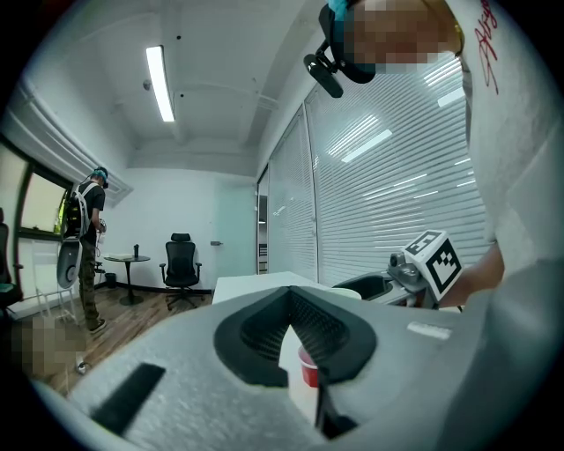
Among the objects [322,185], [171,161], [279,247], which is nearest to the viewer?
[322,185]

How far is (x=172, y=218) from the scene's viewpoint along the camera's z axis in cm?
217.9

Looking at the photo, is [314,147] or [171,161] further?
[171,161]

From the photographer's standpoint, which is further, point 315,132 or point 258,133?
point 258,133

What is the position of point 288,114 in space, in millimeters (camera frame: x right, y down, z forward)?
(16, -1418, 1447)

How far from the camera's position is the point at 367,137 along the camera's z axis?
549 mm

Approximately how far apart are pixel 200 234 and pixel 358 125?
2.88 metres

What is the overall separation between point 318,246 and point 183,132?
3687 mm

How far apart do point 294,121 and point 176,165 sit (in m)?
2.77

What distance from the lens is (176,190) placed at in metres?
2.28

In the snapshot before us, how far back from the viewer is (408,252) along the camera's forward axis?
0.16 metres

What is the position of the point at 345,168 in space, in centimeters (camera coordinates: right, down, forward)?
(33.4, -30.9, 69.3)

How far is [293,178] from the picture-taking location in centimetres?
127.4

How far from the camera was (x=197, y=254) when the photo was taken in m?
2.29

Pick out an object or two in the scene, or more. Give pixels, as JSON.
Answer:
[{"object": "standing person", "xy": [88, 247]}]

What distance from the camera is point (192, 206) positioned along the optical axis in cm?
237.8

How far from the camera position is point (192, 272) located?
2.02 metres

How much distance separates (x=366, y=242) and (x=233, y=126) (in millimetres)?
3449
